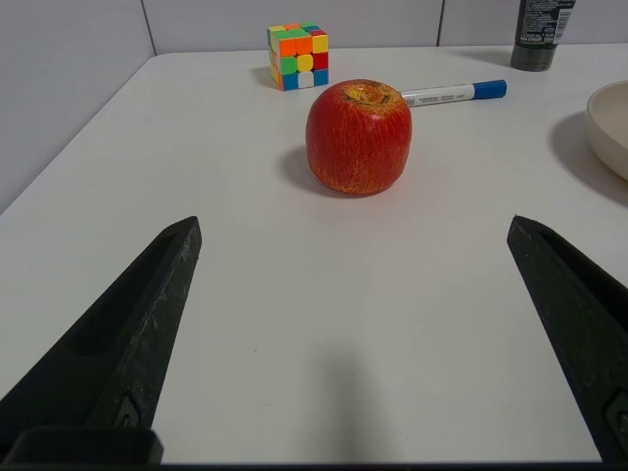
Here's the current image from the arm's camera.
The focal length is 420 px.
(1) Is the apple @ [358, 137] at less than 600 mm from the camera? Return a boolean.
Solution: True
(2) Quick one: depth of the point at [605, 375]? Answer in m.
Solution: 0.089 m.
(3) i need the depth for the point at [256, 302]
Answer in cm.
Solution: Its depth is about 26.0 cm.
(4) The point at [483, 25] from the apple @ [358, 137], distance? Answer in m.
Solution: Around 0.438 m.
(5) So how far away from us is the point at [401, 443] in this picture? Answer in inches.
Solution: Close to 7.9 in.
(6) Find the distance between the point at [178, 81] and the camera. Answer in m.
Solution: 0.526 m, roughly.
